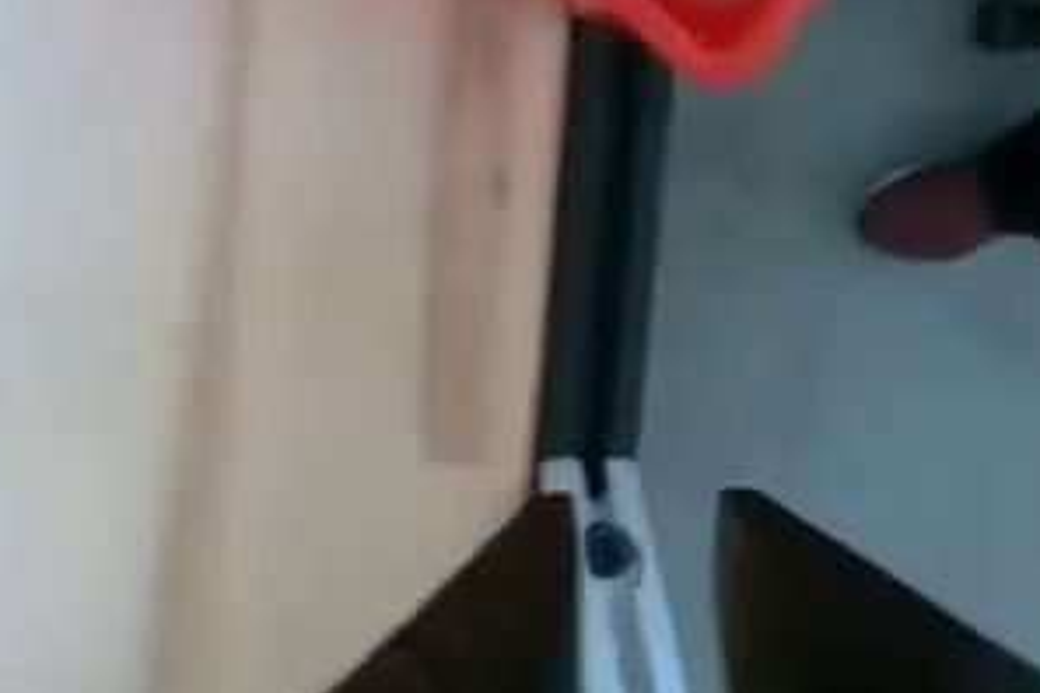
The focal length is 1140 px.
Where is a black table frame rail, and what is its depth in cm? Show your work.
Pixel: (600, 232)
Edge pixels: (556, 238), (657, 247)
Size in the image = √((657 − 556)² + (247 − 238)²) = 101 px
Real size ≈ 2.1 cm
Depth = focal length × real size ÷ size in the image = 1140 × 2.1 ÷ 101 = 23.7 cm
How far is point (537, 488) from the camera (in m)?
0.225
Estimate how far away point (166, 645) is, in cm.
20.8
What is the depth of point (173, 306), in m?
0.201
